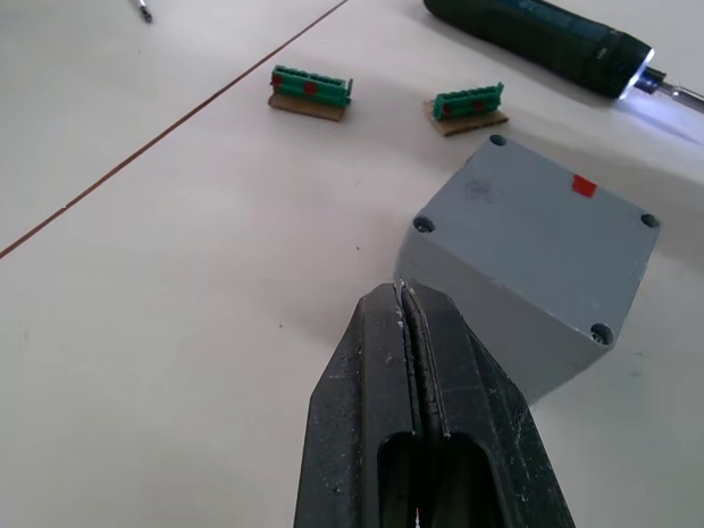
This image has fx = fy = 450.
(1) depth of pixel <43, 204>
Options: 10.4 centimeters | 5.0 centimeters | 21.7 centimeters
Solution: 21.7 centimeters
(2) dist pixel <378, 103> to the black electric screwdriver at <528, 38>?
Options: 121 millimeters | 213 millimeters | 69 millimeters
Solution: 121 millimeters
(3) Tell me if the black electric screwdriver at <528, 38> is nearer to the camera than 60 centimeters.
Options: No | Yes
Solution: Yes
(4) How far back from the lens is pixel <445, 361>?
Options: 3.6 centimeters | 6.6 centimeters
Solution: 6.6 centimeters
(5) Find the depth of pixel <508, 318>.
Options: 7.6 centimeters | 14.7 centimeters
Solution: 14.7 centimeters
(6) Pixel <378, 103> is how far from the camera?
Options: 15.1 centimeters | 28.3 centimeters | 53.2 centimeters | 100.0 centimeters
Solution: 28.3 centimeters
